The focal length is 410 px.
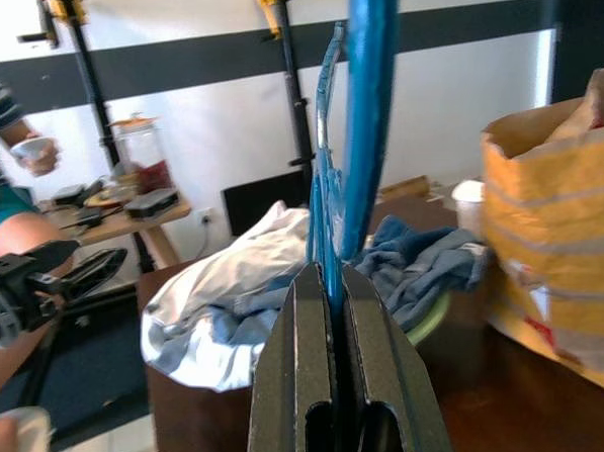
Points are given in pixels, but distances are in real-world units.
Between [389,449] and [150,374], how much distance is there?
50.1cm

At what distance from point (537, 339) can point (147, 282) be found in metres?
0.66

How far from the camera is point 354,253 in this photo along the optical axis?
0.235 feet

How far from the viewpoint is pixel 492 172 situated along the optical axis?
0.32 metres

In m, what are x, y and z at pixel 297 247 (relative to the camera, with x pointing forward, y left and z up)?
(0.576, 0.006, -0.030)

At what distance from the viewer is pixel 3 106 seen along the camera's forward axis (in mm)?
1082

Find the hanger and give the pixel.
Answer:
(366, 111)

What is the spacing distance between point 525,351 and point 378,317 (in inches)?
16.59

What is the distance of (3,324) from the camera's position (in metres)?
0.32

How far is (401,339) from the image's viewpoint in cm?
7.7

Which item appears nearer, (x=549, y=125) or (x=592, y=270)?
(x=592, y=270)

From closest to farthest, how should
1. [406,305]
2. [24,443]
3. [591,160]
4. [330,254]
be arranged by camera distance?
1. [330,254]
2. [591,160]
3. [406,305]
4. [24,443]

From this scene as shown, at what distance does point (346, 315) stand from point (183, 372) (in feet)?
1.39

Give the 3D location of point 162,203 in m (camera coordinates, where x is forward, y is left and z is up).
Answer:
(1.382, 0.483, 0.078)

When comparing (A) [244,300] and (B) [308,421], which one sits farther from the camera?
(A) [244,300]

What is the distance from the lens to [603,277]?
0.936 feet

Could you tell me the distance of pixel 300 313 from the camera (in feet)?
0.27

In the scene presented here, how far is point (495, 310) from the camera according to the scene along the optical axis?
44.2 cm
